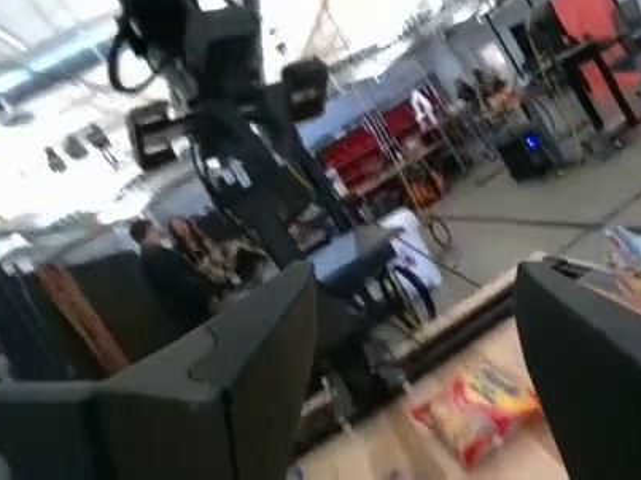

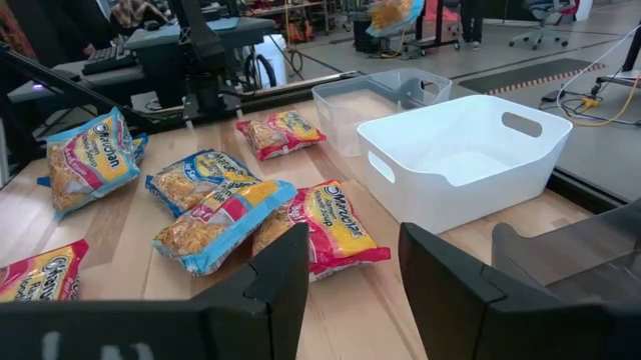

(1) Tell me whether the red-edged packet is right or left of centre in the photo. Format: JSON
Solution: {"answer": "left"}
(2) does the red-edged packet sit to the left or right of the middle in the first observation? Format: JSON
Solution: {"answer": "right"}
